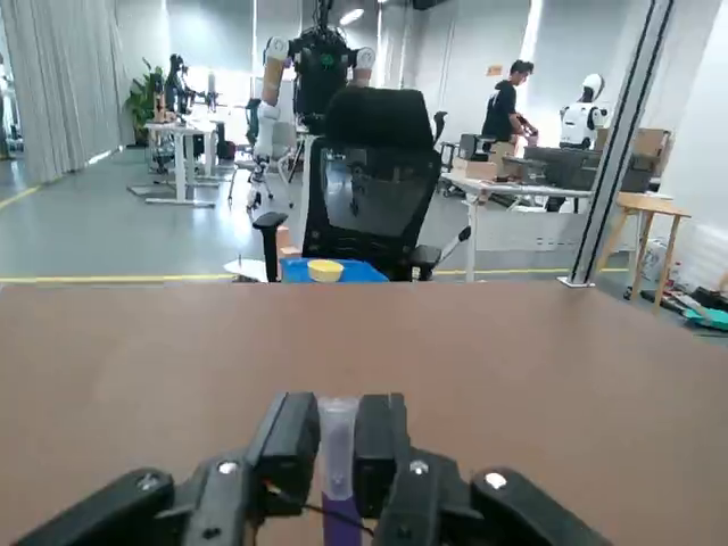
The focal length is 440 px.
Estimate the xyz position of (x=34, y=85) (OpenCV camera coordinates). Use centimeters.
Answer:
(-326.1, -188.2, 427.8)

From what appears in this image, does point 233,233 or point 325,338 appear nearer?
point 325,338

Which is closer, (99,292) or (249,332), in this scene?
(249,332)

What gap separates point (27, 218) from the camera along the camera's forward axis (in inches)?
139.56

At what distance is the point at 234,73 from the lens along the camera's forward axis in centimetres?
559.1

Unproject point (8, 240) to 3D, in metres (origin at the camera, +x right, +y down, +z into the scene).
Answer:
(-2.532, -0.262, 3.076)

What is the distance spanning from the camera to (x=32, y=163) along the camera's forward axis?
4.428 metres

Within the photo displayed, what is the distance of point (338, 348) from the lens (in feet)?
2.040

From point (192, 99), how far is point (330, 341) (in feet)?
18.512

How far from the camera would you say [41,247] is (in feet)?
9.927

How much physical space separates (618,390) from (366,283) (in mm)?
460

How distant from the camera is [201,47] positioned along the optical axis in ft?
18.194

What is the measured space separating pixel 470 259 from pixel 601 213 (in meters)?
1.843

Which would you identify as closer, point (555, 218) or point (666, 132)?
point (555, 218)

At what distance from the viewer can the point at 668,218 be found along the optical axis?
3.448 m

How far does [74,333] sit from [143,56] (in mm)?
6470

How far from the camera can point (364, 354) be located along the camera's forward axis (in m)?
0.616

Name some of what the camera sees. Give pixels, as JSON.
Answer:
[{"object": "purple marker", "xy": [340, 519]}]
